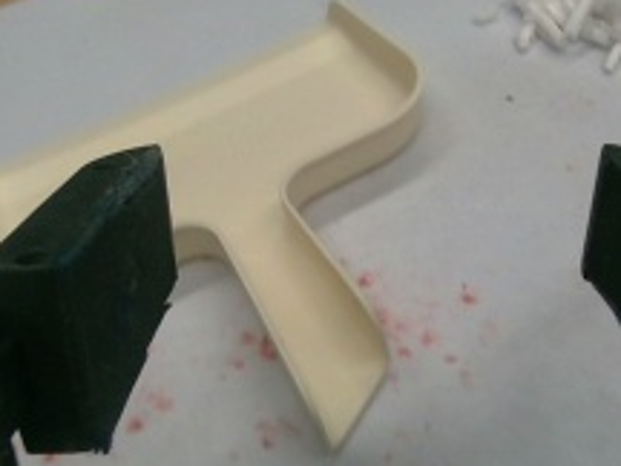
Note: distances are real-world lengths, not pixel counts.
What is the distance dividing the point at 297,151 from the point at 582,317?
4.74 inches

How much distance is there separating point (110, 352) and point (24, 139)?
0.769 ft

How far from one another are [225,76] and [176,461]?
17.7 cm

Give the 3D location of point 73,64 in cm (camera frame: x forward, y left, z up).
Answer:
(31.6, 11.8, 8.4)

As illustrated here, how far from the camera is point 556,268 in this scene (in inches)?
7.15

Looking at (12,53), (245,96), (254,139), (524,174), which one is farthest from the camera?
(12,53)

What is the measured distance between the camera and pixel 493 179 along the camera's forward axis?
0.21 m

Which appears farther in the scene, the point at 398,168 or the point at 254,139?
the point at 254,139

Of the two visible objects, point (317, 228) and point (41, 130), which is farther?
point (41, 130)

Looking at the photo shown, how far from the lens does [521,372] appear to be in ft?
0.53

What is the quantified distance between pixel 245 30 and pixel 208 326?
6.89 inches

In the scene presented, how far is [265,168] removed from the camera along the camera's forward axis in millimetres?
236

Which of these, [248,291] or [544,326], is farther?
[248,291]

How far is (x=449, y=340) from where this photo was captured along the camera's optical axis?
0.17m

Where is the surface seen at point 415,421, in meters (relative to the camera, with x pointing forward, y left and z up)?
(0.158, -0.027, -0.048)

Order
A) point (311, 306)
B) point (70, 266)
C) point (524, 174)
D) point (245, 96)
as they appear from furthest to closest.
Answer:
point (245, 96) → point (524, 174) → point (311, 306) → point (70, 266)

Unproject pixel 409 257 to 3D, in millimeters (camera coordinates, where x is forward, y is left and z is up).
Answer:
(194, -31, -8)

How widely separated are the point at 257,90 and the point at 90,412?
21.8 cm

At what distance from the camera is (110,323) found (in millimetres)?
75

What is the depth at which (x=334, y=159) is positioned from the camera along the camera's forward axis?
21.2cm

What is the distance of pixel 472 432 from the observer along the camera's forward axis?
0.504 ft

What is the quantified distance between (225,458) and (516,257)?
102 millimetres

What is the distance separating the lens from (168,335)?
7.56 inches
